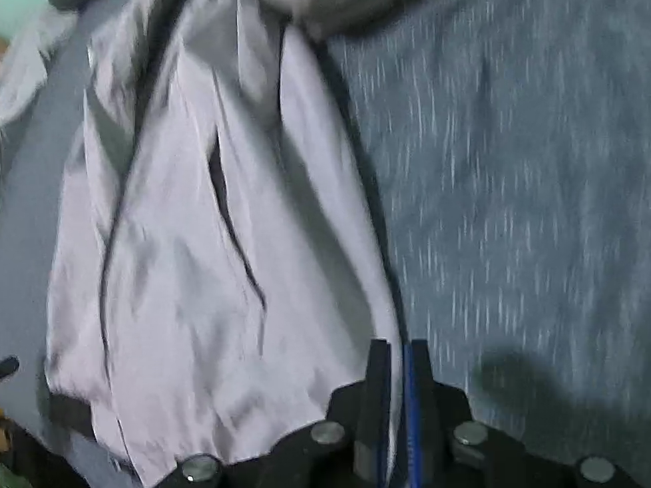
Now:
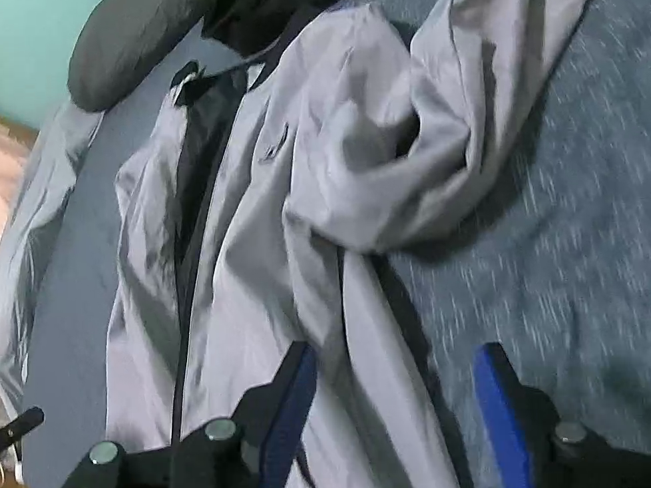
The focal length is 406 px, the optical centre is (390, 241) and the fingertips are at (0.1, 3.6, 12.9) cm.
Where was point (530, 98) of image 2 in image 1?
out of view
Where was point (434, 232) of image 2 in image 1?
[366, 9]
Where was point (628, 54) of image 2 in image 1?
out of view
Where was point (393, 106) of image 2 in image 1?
out of view
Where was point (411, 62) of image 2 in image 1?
out of view
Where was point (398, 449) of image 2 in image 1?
[311, 175]
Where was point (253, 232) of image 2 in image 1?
[213, 27]
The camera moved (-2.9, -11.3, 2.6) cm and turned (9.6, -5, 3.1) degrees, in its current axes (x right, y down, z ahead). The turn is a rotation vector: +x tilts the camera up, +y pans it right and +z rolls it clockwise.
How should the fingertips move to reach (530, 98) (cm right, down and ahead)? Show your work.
Match in image 1: out of view, so can't triangulate
Estimated depth ~ 25.5 cm
Right of the camera ~ 9.6 cm
Down from the camera ~ -9.9 cm
Offset = (right, down, depth) - fingertips = (9.6, -9.9, 25.5) - (0.1, 3.6, 12.9) = (9.5, -13.5, 12.6) cm
Between the fingers? no
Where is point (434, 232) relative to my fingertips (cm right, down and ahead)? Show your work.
Match in image 1: (366, 9)
Lens distortion: too large to triangulate
Estimated depth ~ 24.6 cm
Right of the camera = (x - centre x) * depth / focal length = (434 - 390) * 24.6 / 406 = 2.7 cm
Down from the camera = (y - centre y) * depth / focal length = (232 - 241) * 24.6 / 406 = -0.5 cm
Offset = (right, down, depth) - fingertips = (2.7, -0.5, 24.6) - (0.1, 3.6, 12.9) = (2.6, -4.1, 11.7) cm
Between the fingers? no
